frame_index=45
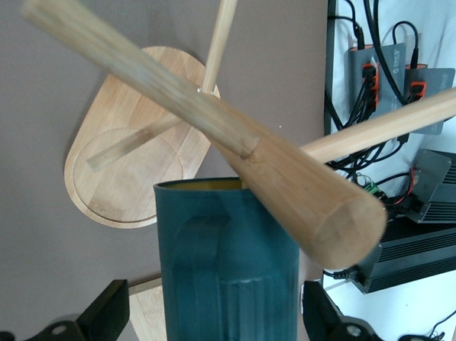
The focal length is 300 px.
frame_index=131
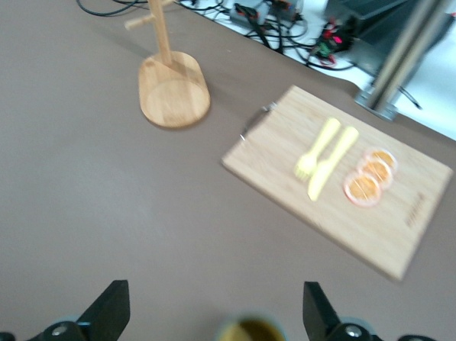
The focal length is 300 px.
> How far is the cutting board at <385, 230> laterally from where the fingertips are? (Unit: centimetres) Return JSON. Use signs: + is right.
{"right_cm": 24.5}
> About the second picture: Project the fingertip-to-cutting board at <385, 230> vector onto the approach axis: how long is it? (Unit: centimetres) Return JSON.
{"result_cm": 29.4}
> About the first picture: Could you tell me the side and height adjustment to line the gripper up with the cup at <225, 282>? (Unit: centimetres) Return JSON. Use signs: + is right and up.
{"right_cm": 0.7, "up_cm": 2.8}
